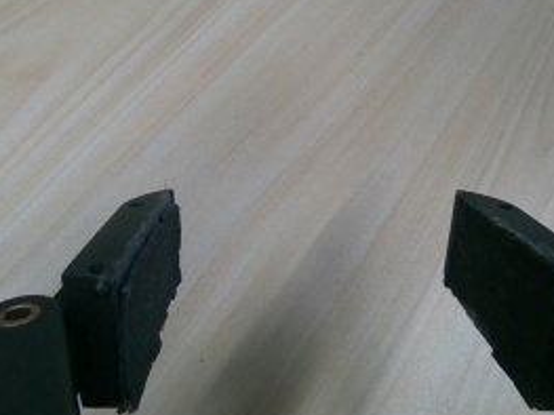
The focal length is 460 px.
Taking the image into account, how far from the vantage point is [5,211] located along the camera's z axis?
0.482ft

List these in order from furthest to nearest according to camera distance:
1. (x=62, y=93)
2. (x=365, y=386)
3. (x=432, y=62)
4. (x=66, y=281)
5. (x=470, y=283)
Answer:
1. (x=432, y=62)
2. (x=62, y=93)
3. (x=365, y=386)
4. (x=470, y=283)
5. (x=66, y=281)

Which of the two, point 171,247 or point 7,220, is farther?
point 7,220

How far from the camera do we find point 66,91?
0.166 metres

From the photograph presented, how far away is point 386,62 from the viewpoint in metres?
0.188

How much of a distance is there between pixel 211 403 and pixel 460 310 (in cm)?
8.4

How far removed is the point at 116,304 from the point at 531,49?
0.208 m

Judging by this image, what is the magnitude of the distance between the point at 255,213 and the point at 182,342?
47 mm

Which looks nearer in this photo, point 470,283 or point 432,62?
point 470,283

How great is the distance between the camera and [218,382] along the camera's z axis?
0.135m

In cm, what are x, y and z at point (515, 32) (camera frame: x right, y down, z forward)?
(10.7, -7.9, 20.3)

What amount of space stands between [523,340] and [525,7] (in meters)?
0.190

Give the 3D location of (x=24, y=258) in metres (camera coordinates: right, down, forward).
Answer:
(-0.079, 0.016, 0.142)

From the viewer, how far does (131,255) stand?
0.075 metres

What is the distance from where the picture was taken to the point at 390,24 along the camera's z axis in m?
0.197

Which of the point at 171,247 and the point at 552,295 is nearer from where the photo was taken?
the point at 552,295

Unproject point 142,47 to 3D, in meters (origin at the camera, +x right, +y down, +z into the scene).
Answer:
(-0.053, -0.063, 0.177)

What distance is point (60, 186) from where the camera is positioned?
152mm

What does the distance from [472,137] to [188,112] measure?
11.0 cm

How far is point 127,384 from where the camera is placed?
7.1cm

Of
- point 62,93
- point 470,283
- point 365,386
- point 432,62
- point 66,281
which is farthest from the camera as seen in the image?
point 432,62

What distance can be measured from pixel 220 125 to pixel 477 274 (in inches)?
4.20

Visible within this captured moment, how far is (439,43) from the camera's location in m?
0.195
